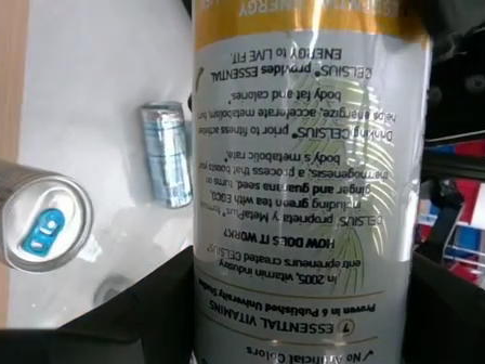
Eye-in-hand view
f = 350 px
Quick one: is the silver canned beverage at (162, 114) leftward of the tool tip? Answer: yes
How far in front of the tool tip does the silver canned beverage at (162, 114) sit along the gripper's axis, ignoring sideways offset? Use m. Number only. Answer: 0.33
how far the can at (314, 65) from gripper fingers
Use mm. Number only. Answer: 62
